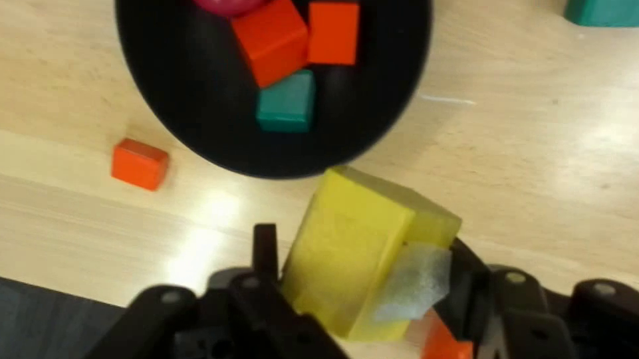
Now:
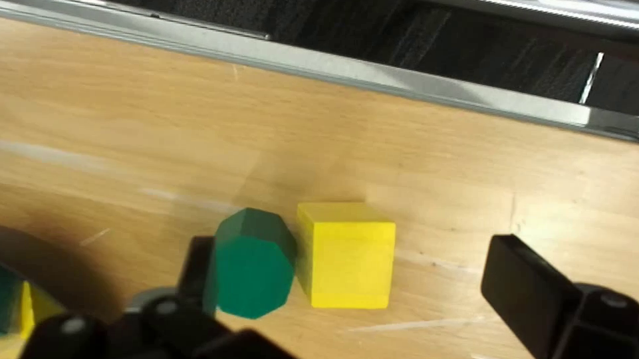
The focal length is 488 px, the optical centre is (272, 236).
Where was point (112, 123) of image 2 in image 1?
out of view
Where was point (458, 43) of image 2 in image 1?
out of view
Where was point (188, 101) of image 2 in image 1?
out of view
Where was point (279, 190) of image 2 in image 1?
out of view
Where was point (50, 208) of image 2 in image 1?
out of view
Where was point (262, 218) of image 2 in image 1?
out of view
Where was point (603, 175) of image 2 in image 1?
out of view
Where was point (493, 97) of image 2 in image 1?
out of view
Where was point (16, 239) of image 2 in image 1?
out of view
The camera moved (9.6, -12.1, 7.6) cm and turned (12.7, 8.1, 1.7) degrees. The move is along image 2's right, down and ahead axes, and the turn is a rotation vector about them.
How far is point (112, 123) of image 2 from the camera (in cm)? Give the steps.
Same point in image 1: out of view, so can't triangulate
Estimated depth ≈ 21.9 cm
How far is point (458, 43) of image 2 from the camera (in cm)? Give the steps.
Same point in image 1: out of view, so can't triangulate
Estimated depth ≈ 91.2 cm
